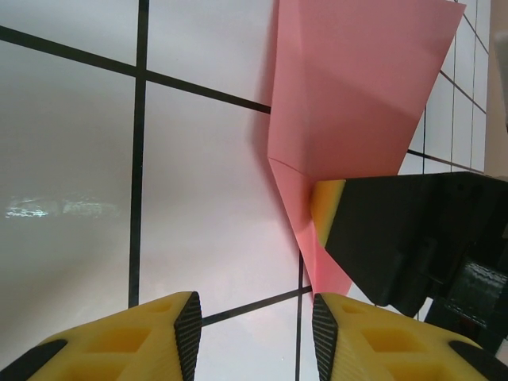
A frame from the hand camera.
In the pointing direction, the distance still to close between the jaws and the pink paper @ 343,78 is 13 cm.
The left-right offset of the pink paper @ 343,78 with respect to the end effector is 5 cm right.
